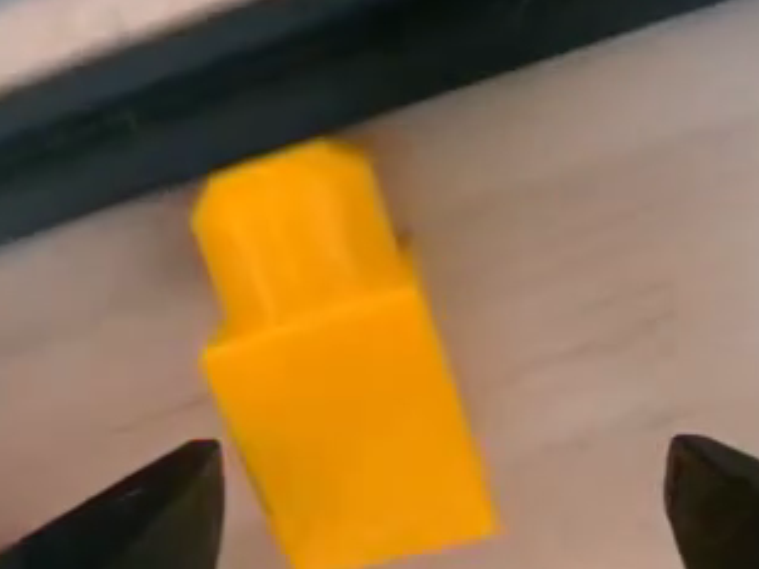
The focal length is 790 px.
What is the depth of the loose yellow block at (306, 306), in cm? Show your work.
True span ~ 5.8 cm
Opposite edges: (257, 161), (391, 558)
Span in pixels = sqrt((391 - 257)**2 + (558 - 161)**2) = 419 px
Depth = focal length * true span / span in pixels = 790 * 5.8 / 419 = 10.9 cm
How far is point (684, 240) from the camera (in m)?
0.12
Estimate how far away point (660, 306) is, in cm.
12.3
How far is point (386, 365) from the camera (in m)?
0.10
